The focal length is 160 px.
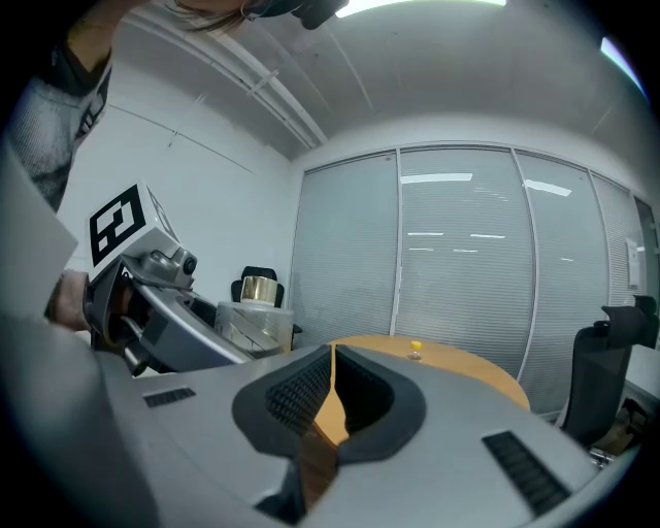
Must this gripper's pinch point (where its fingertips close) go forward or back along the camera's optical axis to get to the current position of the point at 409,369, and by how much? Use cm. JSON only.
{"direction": "back", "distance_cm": 4.2}

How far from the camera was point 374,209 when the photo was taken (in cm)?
126.9

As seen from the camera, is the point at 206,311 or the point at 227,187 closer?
the point at 206,311

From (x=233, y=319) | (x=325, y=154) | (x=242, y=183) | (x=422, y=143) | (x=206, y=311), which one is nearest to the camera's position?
(x=233, y=319)

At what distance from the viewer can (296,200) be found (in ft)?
5.515

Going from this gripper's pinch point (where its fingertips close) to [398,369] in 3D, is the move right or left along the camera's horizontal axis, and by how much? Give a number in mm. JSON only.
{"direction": "right", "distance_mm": 40}

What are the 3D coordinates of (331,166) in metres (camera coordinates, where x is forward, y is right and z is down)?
(1.528, -0.004, -1.083)

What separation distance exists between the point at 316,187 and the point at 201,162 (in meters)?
1.147

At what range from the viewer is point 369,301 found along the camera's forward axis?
1.218 m

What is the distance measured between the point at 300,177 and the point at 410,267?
1.561 meters

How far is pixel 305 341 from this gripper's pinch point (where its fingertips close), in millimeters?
1552

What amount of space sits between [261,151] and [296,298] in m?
1.714

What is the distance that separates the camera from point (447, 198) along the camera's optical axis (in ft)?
3.288

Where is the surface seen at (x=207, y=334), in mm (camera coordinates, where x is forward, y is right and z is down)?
(72, -72, 40)

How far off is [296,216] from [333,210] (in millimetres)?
454

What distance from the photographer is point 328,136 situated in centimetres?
161.1

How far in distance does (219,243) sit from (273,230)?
614 millimetres

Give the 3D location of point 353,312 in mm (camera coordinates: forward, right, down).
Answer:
(1273, 178, 395)

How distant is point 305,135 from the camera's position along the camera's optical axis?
1529 mm

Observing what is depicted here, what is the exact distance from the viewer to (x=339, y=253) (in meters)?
1.385

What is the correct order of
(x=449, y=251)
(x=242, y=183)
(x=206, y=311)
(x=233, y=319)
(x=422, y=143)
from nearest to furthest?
(x=233, y=319) → (x=206, y=311) → (x=449, y=251) → (x=422, y=143) → (x=242, y=183)

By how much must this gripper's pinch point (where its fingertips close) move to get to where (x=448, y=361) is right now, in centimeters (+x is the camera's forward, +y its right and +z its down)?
(54.1, 63.3, 46.2)

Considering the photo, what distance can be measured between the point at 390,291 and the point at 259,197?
1.570m

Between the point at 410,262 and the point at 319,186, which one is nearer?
the point at 410,262

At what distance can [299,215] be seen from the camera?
1.654m

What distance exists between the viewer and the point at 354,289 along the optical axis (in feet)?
4.225
